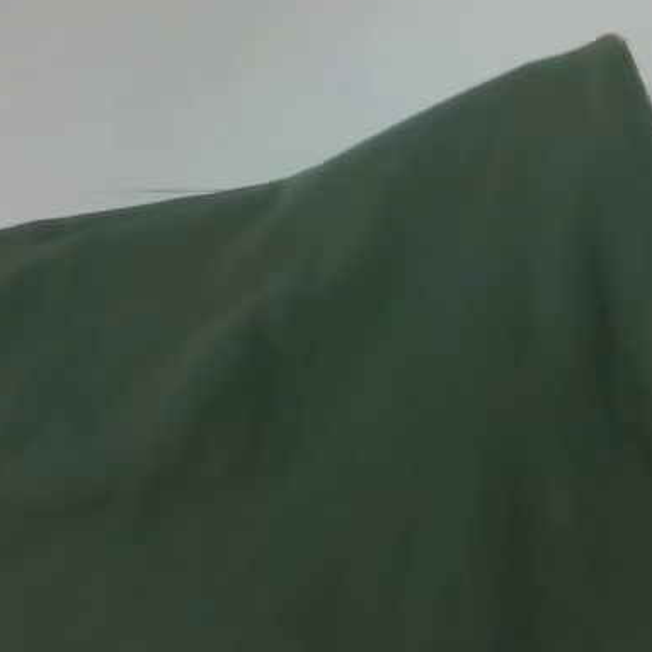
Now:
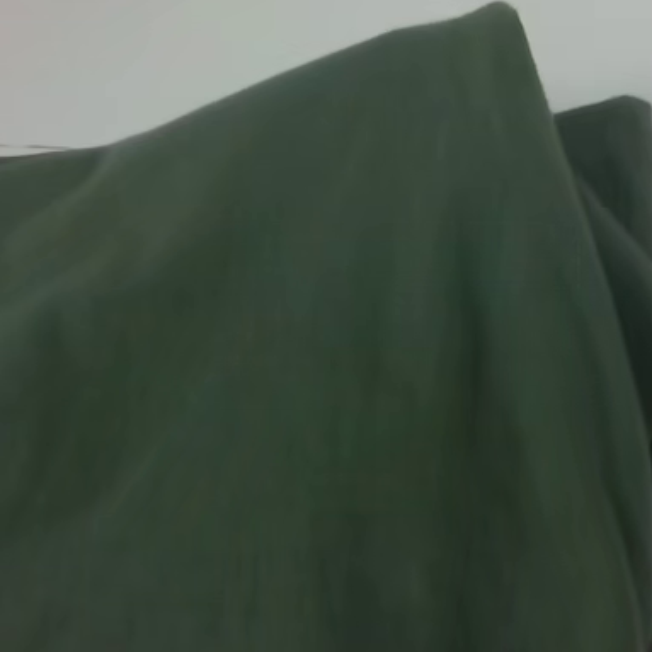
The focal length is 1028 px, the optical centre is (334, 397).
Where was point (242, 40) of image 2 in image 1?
[379, 86]
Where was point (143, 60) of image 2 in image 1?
[296, 110]
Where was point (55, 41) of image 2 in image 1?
[221, 98]
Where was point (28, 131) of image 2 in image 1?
[202, 178]
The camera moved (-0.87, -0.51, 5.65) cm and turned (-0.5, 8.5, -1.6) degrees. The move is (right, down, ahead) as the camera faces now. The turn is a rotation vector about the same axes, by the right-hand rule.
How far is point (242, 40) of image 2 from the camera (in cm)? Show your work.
Match in image 1: (379, 86)
Lens distortion: small
Without the rotation = (379, 86) rotated by (0.5, -8.5, 1.6) degrees = (235, 74)
Shift in y = 74 - 40 = 34 px
Pixels from centre = 74 - 397 = -323 px
Depth = (focal length × move down - pixels from centre × move ahead) / shift = (1028 × (-0.51) - (-323) × 5.65) / 34 = (-524.28 - (-1824.95)) / 34 = 1300.67 / 34 = 38.3 cm
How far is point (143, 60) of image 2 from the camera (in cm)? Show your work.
Match in image 1: (296, 110)
Lens distortion: small
Without the rotation = (296, 110) rotated by (0.5, -8.5, 1.6) degrees = (149, 92)
Shift in y = 92 - 60 = 32 px
Pixels from centre = 92 - 397 = -305 px
Depth = (focal length × move down - pixels from centre × move ahead) / shift = (1028 × (-0.51) - (-305) × 5.65) / 32 = (-524.28 - (-1723.25)) / 32 = 1198.97 / 32 = 37.5 cm
